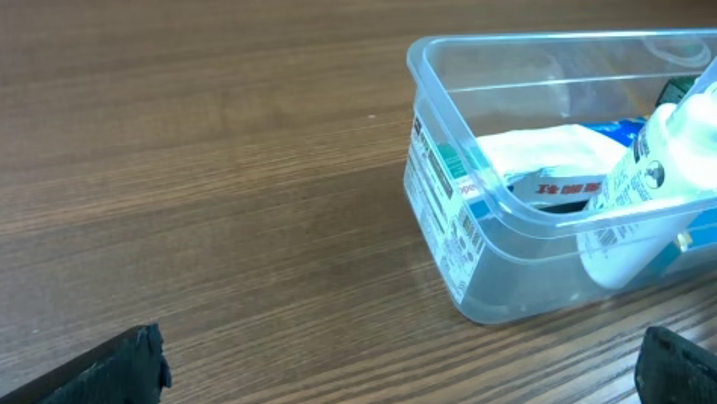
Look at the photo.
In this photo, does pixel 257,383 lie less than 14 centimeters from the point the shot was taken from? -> No
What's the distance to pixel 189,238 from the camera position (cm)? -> 27.7
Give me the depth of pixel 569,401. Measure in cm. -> 23.1
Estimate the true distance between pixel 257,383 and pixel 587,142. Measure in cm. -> 24.0
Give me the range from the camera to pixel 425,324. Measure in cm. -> 25.3
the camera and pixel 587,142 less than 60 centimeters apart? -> Yes
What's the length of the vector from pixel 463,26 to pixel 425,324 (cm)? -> 33.0
